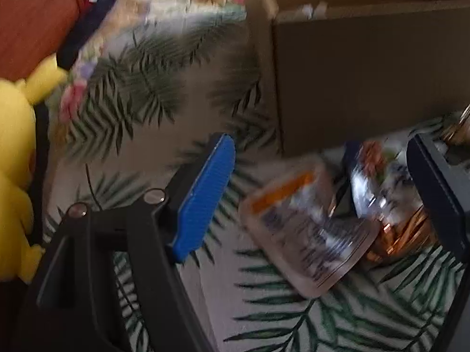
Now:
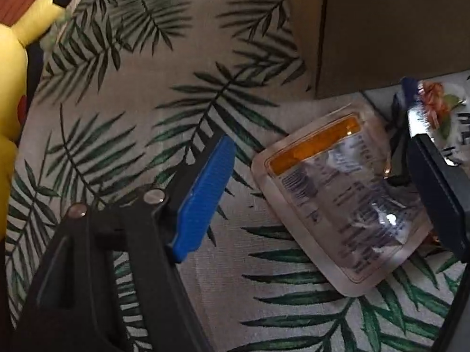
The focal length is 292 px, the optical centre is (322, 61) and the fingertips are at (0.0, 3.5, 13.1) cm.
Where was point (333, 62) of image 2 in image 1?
[294, 132]
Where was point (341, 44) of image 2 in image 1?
[295, 123]
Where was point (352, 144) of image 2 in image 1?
[307, 191]
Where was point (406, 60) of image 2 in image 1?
[355, 123]
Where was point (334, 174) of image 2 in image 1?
[294, 212]
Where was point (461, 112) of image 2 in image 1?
[394, 163]
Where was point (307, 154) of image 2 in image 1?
[277, 199]
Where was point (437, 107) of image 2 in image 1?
[375, 160]
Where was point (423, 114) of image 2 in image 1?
[361, 168]
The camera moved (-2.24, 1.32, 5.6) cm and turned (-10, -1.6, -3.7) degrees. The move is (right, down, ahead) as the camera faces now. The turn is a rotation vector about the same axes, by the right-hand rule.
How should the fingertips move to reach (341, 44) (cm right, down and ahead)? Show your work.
Match in image 1: (295, 123)
Lens distortion: small
Corrected for the turn = (295, 123) rotated by (10, 1.6, 3.7) degrees = (301, 70)
Shift in x = 301 − 341 = -40 px
Pixels from centre = 301 − 322 = -21 px
Depth = (focal length × move right − pixels from centre × move ahead) ÷ shift = (292 × (-2.24) − (-21) × 5.6) ÷ (-40) = (-654.08 − (-117.6)) ÷ (-40) = -536.48 ÷ (-40) = 13.4 cm
Right of the camera = (x − centre x) × depth ÷ focal length = (341 − 322) × 13.4 ÷ 292 = 0.9 cm
Down from the camera = (y − centre y) × depth ÷ focal length = (44 − 61) × 13.4 ÷ 292 = -0.8 cm
From the fingertips = (right, down, depth) − fingertips = (0.9, -0.8, 13.4) − (0.0, 3.5, 13.1) = (0.9, -4.3, 0.3) cm
Is that point where the fingertips would close? no
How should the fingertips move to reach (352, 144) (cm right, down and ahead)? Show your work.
Match in image 1: (307, 191)
Lens distortion: significant, but it mostly cancels in the depth
Corrected for the turn = (307, 191) rotated by (10, 1.6, 3.7) degrees = (310, 133)
Shift in x = 310 − 352 = -42 px
Pixels from centre = 310 − 322 = -12 px
Depth = (focal length × move right − pixels from centre × move ahead) ÷ shift = (292 × (-2.24) − (-12) × 5.6) ÷ (-42) = (-654.08 − (-67.2)) ÷ (-42) = -586.88 ÷ (-42) = 14.0 cm
Right of the camera = (x − centre x) × depth ÷ focal length = (352 − 322) × 14.0 ÷ 292 = 1.4 cm
Down from the camera = (y − centre y) × depth ÷ focal length = (144 − 61) × 14.0 ÷ 292 = 4.0 cm
From the fingertips = (right, down, depth) − fingertips = (1.4, 4.0, 14.0) − (0.0, 3.5, 13.1) = (1.4, 0.5, 0.9) cm
Is that point where the fingertips would close? maybe
